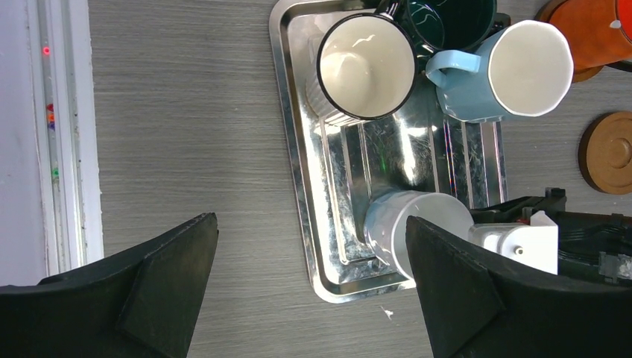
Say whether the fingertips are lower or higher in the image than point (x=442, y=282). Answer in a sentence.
The fingertips are higher in the image.
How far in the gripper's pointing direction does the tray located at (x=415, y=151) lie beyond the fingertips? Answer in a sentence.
Only counting the approach direction, the tray located at (x=415, y=151) is forward of the fingertip plane by 19.4 cm.
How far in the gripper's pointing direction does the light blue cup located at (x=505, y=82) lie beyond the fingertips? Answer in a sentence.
Only counting the approach direction, the light blue cup located at (x=505, y=82) is forward of the fingertip plane by 19.1 cm.
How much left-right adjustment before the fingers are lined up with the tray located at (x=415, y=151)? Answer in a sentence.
The left/right displacement of the tray located at (x=415, y=151) relative to the tool tip is 12.2 cm to the right.
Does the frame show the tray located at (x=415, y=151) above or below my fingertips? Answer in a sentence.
In the frame, the tray located at (x=415, y=151) is above the fingertips.
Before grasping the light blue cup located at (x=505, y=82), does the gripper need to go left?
no
